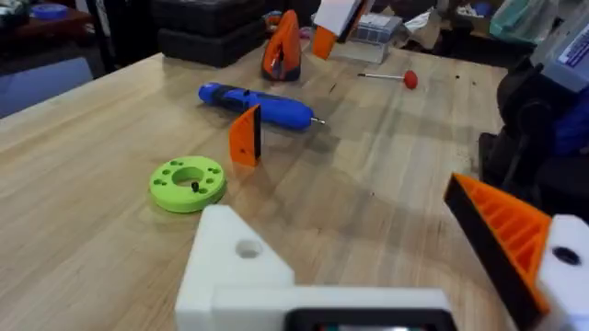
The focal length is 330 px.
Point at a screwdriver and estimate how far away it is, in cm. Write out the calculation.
Location: (287, 113)
Opposite edges: (199, 91), (325, 122)
Span in the image = √((325 − 199)² + (122 − 91)²) = 130 px
Physical span ≈ 22.2 cm
Distance from the camera = focal length × physical span / span in the image = 330 × 22.2 / 130 = 56.4 cm
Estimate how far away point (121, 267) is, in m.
0.33
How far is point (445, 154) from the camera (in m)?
0.51
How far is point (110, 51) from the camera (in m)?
2.43
